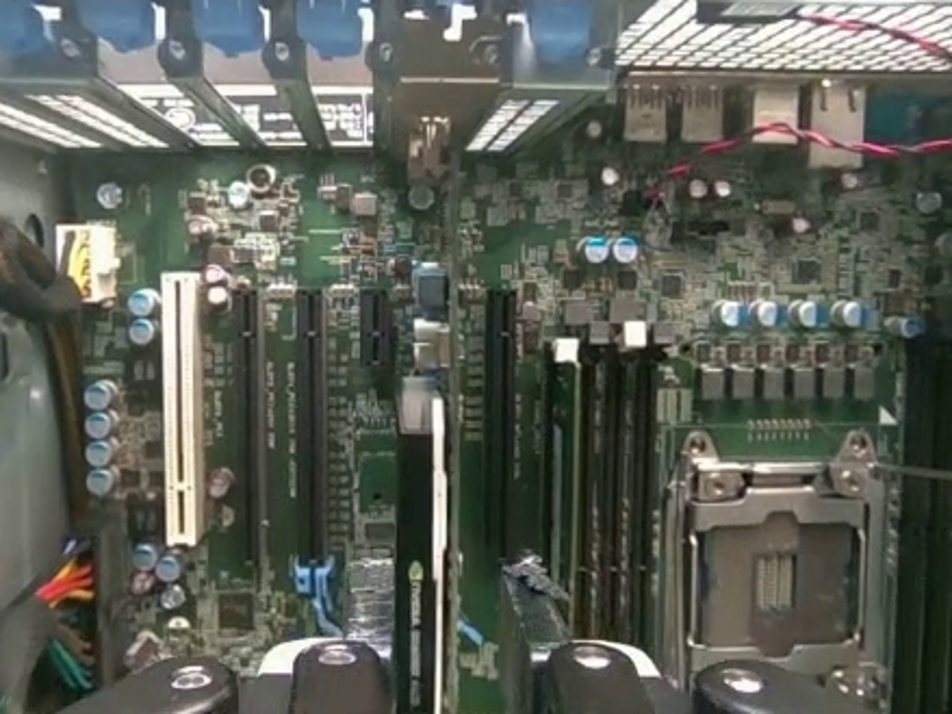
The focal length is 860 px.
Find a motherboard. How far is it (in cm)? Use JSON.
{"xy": [597, 357], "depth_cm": 27.1}
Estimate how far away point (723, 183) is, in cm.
26.8
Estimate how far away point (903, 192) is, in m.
0.283
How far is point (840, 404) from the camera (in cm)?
28.7
